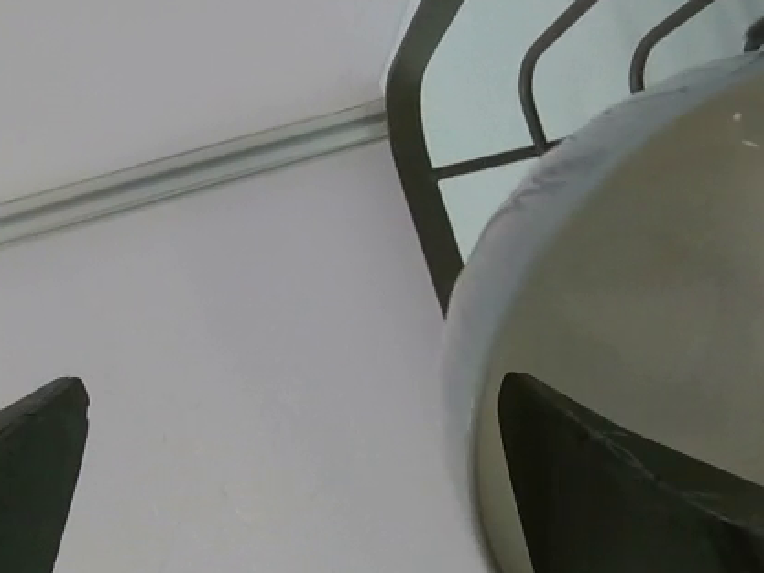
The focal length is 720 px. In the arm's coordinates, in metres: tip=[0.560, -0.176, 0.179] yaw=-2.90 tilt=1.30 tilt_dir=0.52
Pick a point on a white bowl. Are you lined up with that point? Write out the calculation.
White bowl: at (680, 310)
Where the gripper would land if it went straight down: (701, 265)
Offset right in the image ≈ 0.007 m, ignoring height (the point only appears left of the landing spot because of the viewpoint)
Offset up in the image ≈ -0.006 m
Image right, in the arm's axes = (cos(yaw), sin(yaw)) = (cos(-2.90), sin(-2.90)) = (-0.971, -0.239)
Image up, in the arm's axes = (-sin(yaw), cos(yaw)) = (0.239, -0.971)
Move = offset right × image right + offset up × image up = 0.007 × (-0.971, -0.239) + (-0.006) × (0.239, -0.971) = (-0.008, 0.004) m
Target = tip + move = (0.560, -0.176) + (-0.008, 0.004) = (0.552, -0.172) m
Length of the move = √((-0.008)² + 0.004²) = 0.009 m
Lined up (within 0.02 m)? 0.009 < 0.02, so yes
